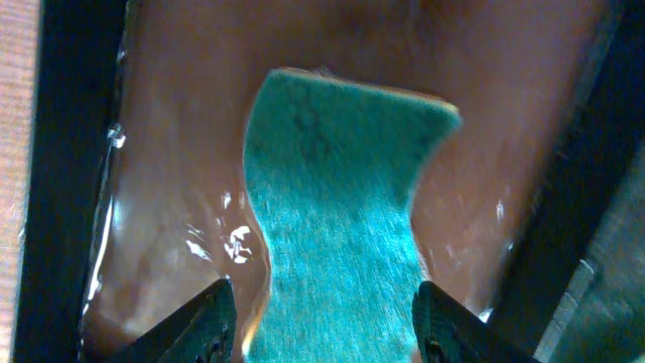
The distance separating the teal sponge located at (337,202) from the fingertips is 5.0cm.
